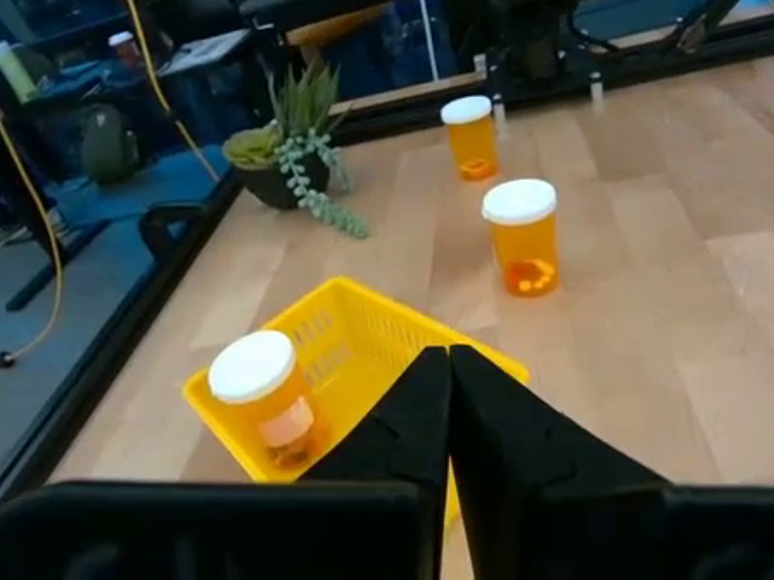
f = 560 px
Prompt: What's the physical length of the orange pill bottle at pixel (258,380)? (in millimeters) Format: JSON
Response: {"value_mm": 71}

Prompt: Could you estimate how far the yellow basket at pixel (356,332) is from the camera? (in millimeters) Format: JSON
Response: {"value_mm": 354}

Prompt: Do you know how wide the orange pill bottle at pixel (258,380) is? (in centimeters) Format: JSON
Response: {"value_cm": 3.8}

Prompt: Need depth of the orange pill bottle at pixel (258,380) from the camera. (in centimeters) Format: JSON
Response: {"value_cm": 27.2}

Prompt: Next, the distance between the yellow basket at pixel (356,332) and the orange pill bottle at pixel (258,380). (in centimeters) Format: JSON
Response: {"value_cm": 9.4}

